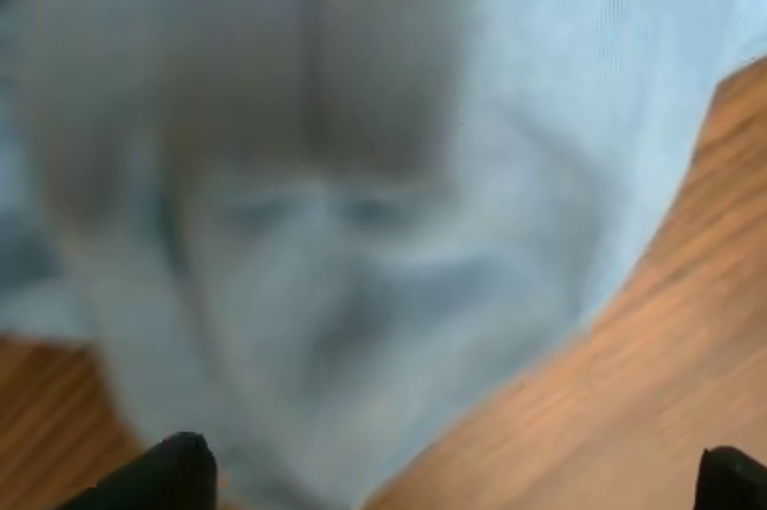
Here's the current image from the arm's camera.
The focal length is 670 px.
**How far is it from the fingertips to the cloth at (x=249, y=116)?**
The distance from the fingertips to the cloth at (x=249, y=116) is 4.8 inches.

